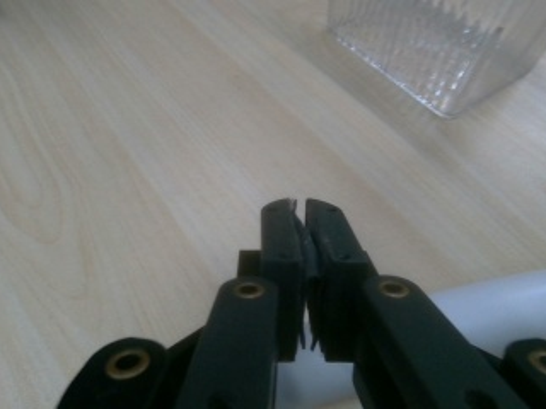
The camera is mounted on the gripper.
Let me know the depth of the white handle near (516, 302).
About 4 inches.
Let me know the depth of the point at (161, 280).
About 6 inches.
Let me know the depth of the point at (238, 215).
About 6 inches.
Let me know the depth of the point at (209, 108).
About 8 inches.
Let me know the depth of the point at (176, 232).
About 6 inches.
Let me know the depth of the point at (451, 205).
About 7 inches.
